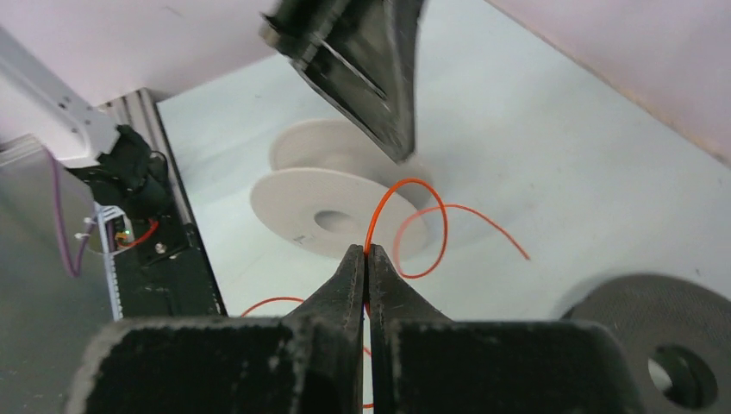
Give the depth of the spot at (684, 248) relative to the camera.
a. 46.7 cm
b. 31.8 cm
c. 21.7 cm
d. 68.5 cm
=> a
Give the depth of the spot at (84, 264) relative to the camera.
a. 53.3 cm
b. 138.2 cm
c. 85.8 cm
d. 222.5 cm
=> a
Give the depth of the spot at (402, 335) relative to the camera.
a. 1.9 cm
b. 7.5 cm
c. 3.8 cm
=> c
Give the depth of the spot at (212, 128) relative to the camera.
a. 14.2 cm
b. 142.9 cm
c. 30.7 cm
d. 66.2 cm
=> d
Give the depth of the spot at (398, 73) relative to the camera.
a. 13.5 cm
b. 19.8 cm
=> b
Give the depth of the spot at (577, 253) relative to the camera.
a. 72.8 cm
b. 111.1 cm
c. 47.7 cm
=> c
